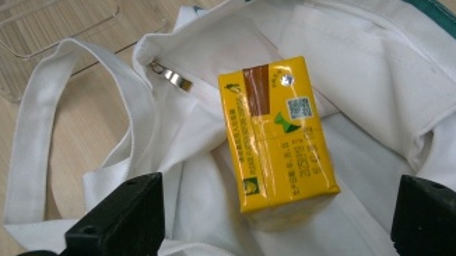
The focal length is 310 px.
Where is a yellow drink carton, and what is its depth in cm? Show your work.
Pixel: (274, 146)
Opposite edges: (232, 156), (324, 133)
Size in pixels = sqrt((324 - 232)^2 + (156 - 133)^2) = 95 px
True size ≈ 3.9 cm
Distance from the camera = focal length * true size / size in pixels = 310 * 3.9 / 95 = 12.7 cm
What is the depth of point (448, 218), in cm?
7.2
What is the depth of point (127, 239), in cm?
7.3
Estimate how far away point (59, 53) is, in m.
0.23
